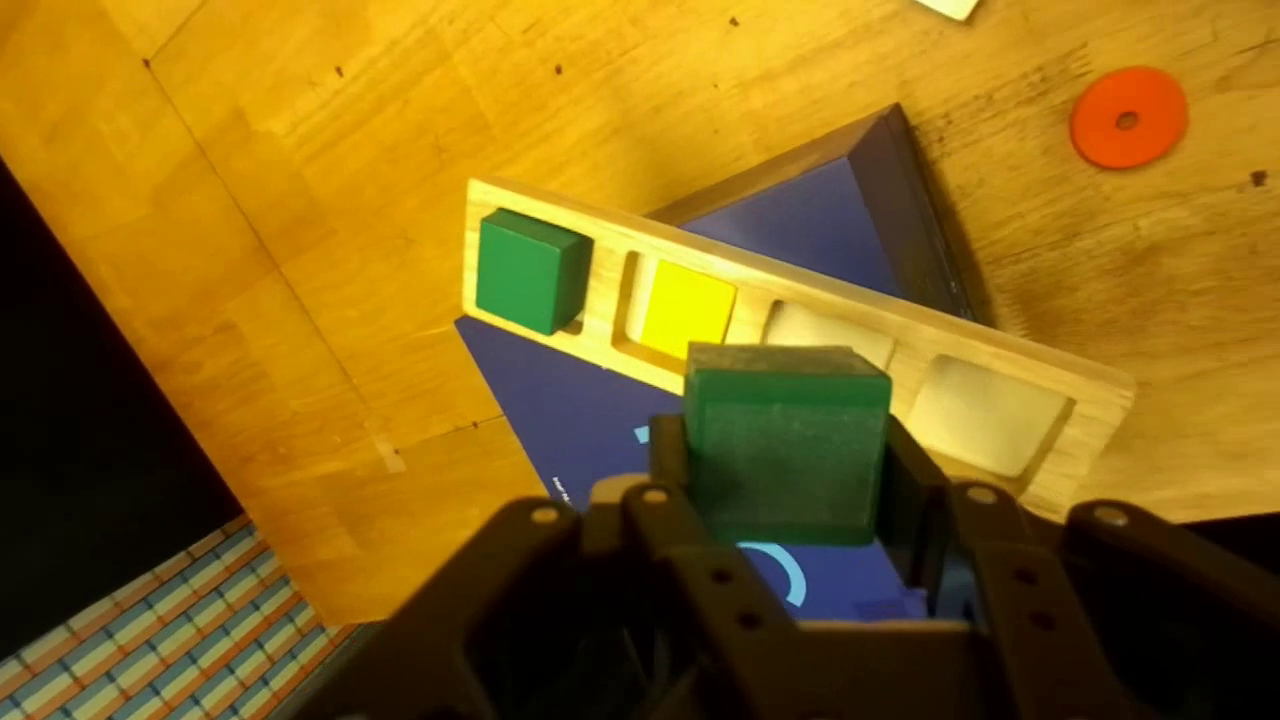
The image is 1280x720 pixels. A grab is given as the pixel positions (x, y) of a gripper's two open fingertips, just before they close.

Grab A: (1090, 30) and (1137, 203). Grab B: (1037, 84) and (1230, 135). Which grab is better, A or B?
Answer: B

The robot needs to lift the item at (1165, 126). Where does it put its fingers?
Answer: [[1087, 42], [1173, 180]]

